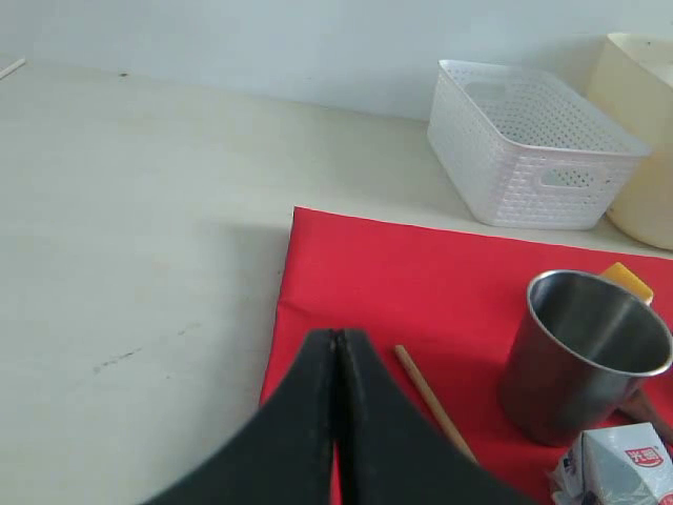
how far away is the spot at pixel (364, 198) from the camera in this shot
Reply in plain English. Roughly 501 millimeters from the viewpoint.
the depth at the spot at pixel (269, 438)? Reply in plain English. It's roughly 73 millimeters from the lens.
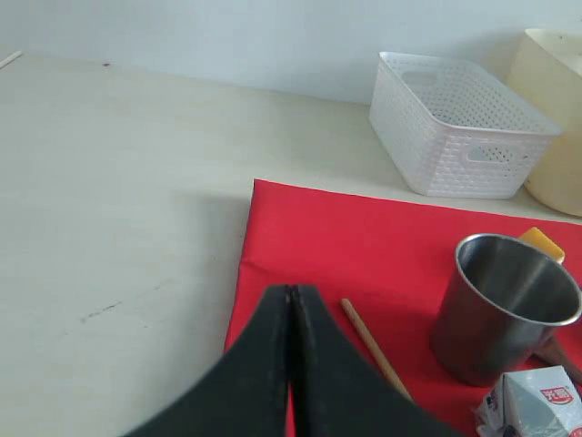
how far away is the chopstick at (373, 345) from the camera in this shot
Reply in plain English. Roughly 314 millimeters from the viewpoint.
the depth at the spot at pixel (539, 362)? Reply in plain English. It's roughly 326 millimeters from the lens.
